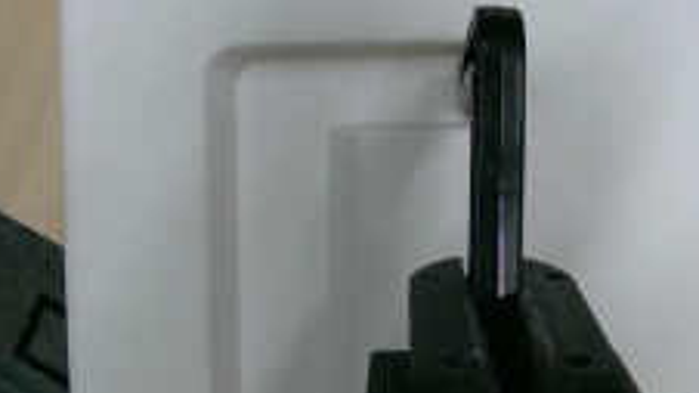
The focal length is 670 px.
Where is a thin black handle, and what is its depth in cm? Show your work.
Location: (493, 143)
Endpoints: (493, 7), (493, 304)
Apparent size = 304 − 7 = 297 px
Real size ≈ 4.2 cm
Distance = focal length × real size ÷ apparent size = 670 × 4.2 ÷ 297 = 9.5 cm
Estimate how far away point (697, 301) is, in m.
0.184
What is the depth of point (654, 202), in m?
0.181
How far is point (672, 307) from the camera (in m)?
0.184
